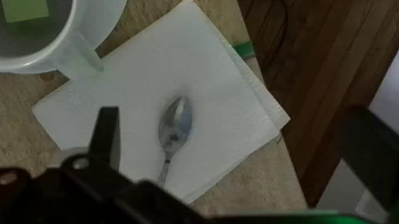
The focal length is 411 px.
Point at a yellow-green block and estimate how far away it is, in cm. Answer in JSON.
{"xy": [26, 6], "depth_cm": 29.8}
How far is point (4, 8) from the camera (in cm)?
29.8
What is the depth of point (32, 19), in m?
0.318
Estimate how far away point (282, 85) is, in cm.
127.3
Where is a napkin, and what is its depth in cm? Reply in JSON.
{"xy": [150, 93], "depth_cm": 35.5}
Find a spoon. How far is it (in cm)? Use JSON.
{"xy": [177, 124], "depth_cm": 34.4}
